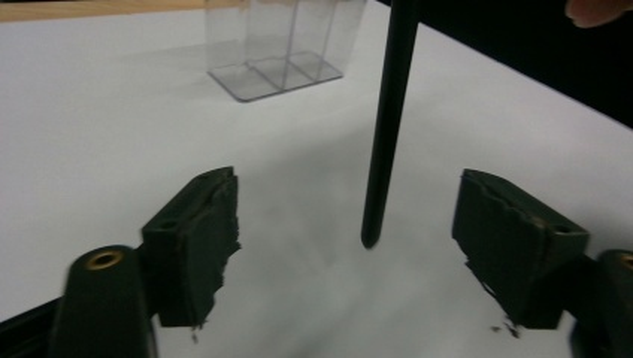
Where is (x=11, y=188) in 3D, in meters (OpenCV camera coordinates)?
(-0.160, 0.005, 0.168)

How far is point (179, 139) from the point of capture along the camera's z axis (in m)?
0.22

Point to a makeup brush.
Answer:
[388, 112]

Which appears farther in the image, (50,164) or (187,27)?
(187,27)

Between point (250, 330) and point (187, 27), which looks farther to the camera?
point (187, 27)

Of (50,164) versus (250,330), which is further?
(50,164)

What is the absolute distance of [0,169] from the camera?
0.17 meters

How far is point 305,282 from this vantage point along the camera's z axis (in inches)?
6.52

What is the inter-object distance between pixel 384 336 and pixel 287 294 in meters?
0.05

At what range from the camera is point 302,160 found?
0.758ft

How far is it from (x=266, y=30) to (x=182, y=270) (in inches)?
8.37

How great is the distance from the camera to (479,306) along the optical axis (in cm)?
17.7

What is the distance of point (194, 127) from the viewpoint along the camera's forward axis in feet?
0.76

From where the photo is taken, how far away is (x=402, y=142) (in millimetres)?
273

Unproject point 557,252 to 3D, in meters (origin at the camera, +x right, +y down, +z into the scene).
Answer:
(0.050, 0.015, 0.067)

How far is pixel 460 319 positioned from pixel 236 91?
224mm

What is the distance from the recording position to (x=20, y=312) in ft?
0.42

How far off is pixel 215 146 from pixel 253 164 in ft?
0.10
